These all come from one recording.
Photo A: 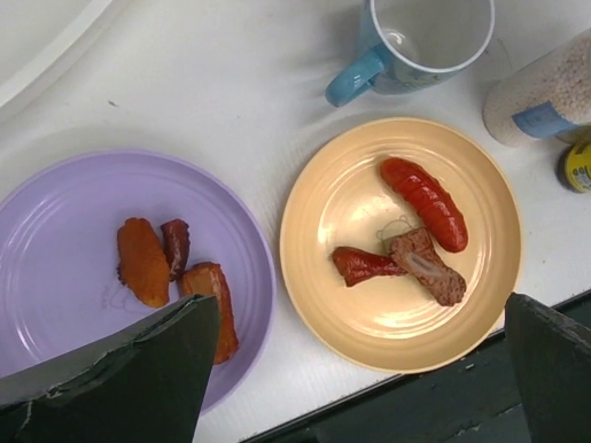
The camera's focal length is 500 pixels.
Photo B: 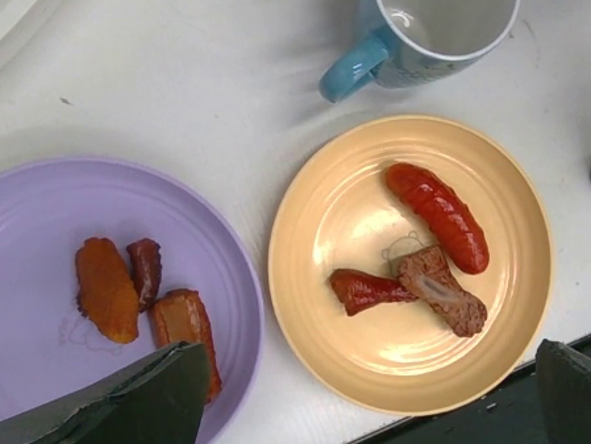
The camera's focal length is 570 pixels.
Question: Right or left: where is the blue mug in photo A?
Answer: right

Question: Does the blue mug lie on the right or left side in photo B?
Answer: right

